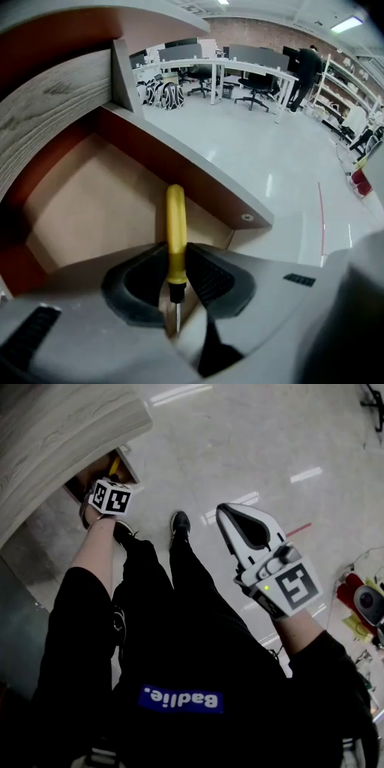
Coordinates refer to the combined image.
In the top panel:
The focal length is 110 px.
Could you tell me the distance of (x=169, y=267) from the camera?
0.308 feet

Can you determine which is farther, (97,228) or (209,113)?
(209,113)

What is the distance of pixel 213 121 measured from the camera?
1378 mm

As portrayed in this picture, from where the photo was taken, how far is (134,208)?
0.320 ft

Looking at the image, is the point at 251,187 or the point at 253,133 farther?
the point at 253,133

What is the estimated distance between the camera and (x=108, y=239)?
0.08m

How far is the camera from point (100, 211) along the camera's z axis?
82mm

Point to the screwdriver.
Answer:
(175, 214)

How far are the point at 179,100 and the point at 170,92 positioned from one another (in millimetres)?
208

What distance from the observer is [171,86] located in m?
1.28

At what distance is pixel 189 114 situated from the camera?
1.48m

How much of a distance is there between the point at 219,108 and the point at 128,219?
2.17m

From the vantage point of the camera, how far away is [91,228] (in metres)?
0.07

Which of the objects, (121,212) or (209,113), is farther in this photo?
(209,113)

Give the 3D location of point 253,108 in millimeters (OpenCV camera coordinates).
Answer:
(1195, -1550, 1736)

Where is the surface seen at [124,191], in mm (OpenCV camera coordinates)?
(-65, 0, 97)

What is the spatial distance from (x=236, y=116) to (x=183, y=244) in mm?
1958

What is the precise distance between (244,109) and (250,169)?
1444 millimetres
